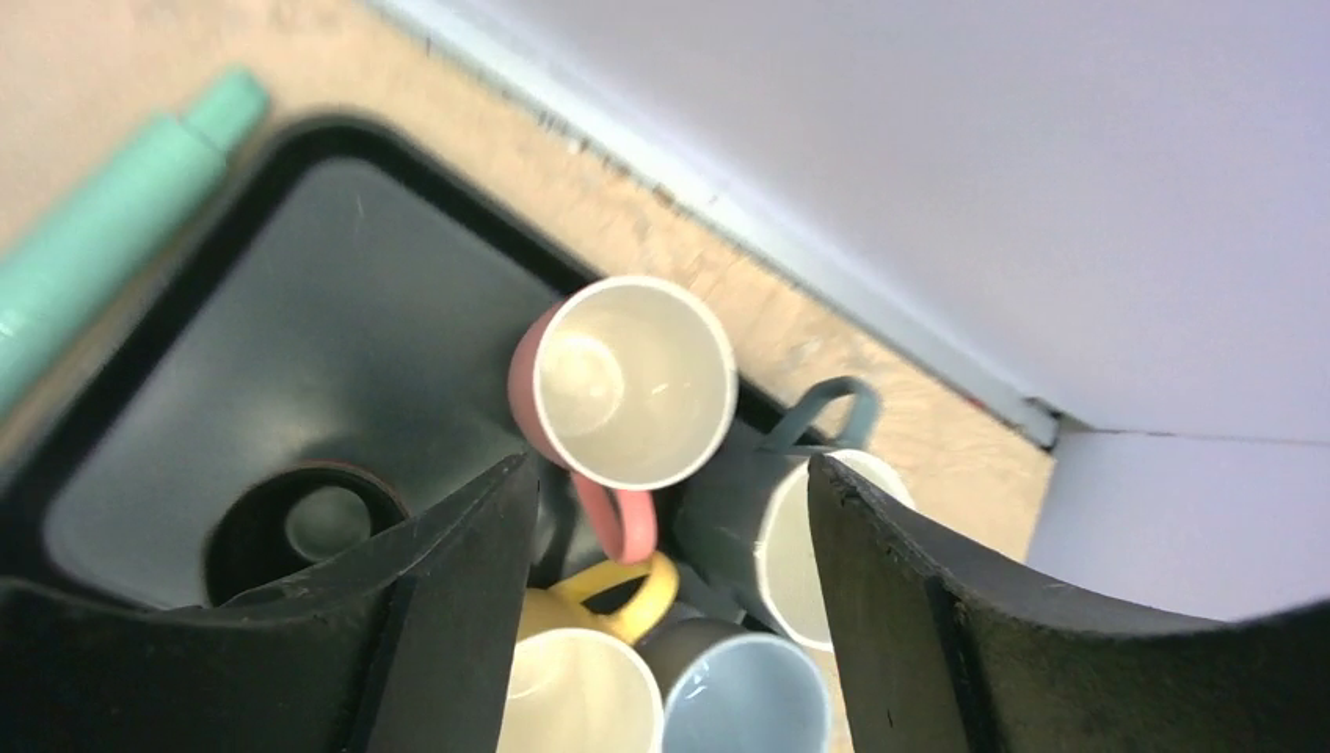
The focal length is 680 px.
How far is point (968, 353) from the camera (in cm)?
48.4
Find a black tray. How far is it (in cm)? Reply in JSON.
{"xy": [363, 283], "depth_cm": 31.5}
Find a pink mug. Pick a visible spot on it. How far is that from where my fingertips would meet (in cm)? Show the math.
Where the fingertips would meet: at (668, 506), depth ≈ 14.8 cm
Pink mug: at (621, 372), depth ≈ 35.4 cm
Forward = object depth - fingertip depth = 35.4 - 14.8 = 20.6 cm
Right of the fingertips ≈ -2.7 cm
Down from the fingertips ≈ -3.3 cm
Distance = sqrt(forward^2 + right^2 + down^2) = sqrt(20.6^2 + (-2.7)^2 + (-3.3)^2) = 21.0 cm
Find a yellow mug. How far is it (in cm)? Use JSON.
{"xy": [551, 607], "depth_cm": 28.5}
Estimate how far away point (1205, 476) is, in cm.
44.7
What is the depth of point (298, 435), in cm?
30.3
